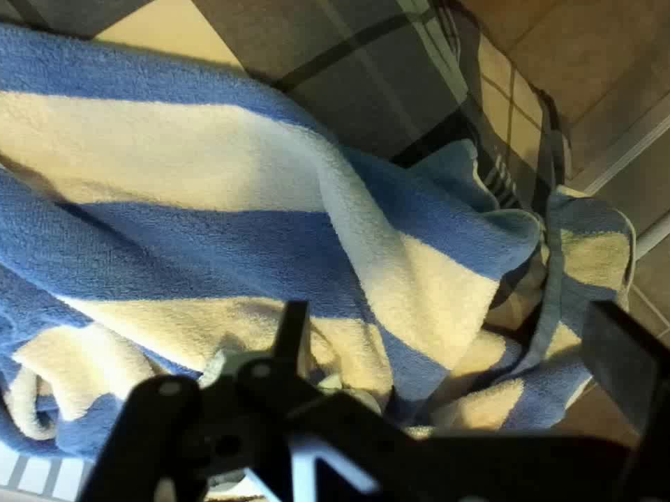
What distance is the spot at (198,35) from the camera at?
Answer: Estimated at 0.298 m.
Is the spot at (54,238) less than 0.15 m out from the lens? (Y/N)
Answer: N
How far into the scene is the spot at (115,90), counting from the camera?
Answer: The spot at (115,90) sits about 0.282 m away.
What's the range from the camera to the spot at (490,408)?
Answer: Its depth is about 0.388 m.
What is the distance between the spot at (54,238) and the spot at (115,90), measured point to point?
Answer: Around 0.087 m.
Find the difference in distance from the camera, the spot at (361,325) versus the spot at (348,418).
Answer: It's 0.229 m farther away.
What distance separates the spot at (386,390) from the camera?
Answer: Roughly 0.331 m from the viewpoint.
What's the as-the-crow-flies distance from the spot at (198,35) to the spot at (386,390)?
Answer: It comes to 0.245 m.
